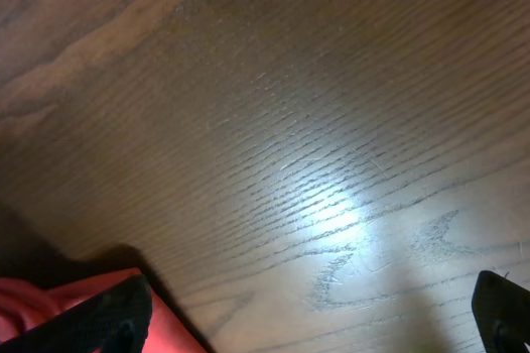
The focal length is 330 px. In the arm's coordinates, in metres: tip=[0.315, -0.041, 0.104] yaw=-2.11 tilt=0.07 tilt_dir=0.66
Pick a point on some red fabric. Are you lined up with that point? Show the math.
Red fabric: pixel (24, 306)
Spot straight below the gripper: (322, 162)
Gap right in the picture: about -0.203 m
Gap up in the picture: about -0.098 m
Picture right, in the arm's axes = (cos(yaw), sin(yaw)) = (cos(-2.11), sin(-2.11)) = (-0.513, -0.858)
Picture up, in the arm's axes = (-sin(yaw), cos(yaw)) = (0.858, -0.513)
Move = gap right * picture right + gap up * picture up = -0.203 * (-0.513, -0.858) + (-0.098) * (0.858, -0.513) = (0.020, 0.224) m
Target = tip + move = (0.315, -0.041) + (0.020, 0.224) = (0.335, 0.183) m
Distance to move = sqrt(0.020^2 + 0.224^2) = 0.225 m
Lined up (within 0.02 m)? 0.225 >= 0.02, so no
